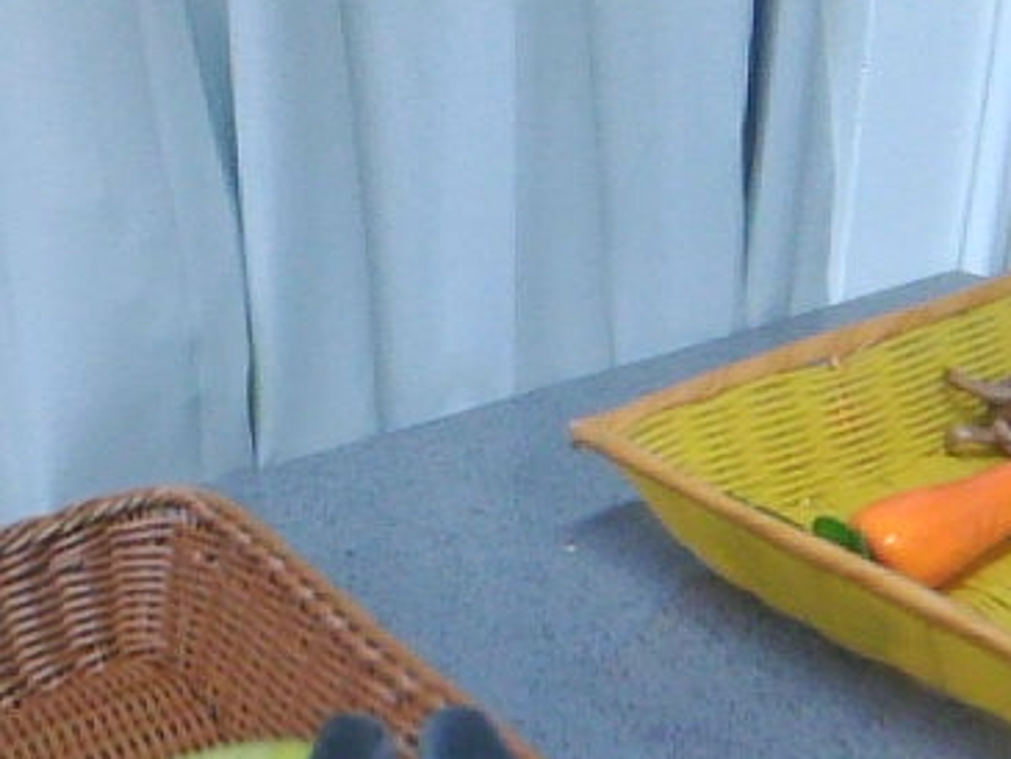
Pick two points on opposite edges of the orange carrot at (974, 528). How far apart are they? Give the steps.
Physical size: about 3.3 cm
Edge pixels: (958, 479), (983, 555)
Size in the image = sqrt((983 - 958)^2 + (555 - 479)^2) = 80 px
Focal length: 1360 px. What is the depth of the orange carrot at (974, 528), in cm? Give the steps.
Distance from the camera = focal length * physical size / size in the image = 1360 * 3.3 / 80 = 56.1 cm
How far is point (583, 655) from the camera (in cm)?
53.8
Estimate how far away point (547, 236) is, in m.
0.75
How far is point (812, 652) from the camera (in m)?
0.53
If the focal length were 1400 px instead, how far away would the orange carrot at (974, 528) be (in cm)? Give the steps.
Distance from the camera = focal length * physical size / size in the image = 1400 * 3.3 / 80 = 57.8 cm
